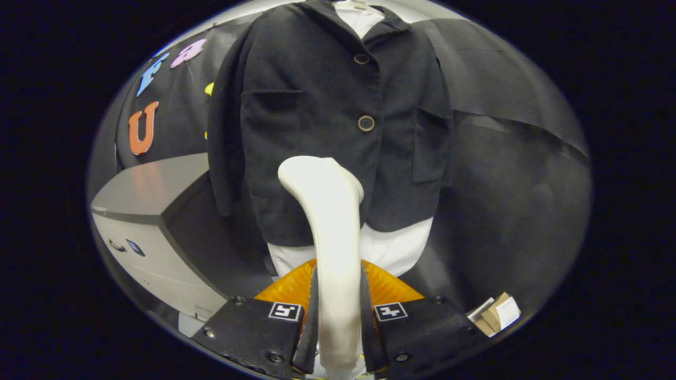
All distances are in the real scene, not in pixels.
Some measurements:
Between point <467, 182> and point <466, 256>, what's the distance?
Roughly 30.8 centimetres.

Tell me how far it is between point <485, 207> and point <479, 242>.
Roughly 14.1 centimetres.

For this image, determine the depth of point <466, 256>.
Roughly 45.4 centimetres.

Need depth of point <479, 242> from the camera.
Roughly 41.0 centimetres.

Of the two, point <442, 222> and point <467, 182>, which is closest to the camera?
Point <467, 182>.

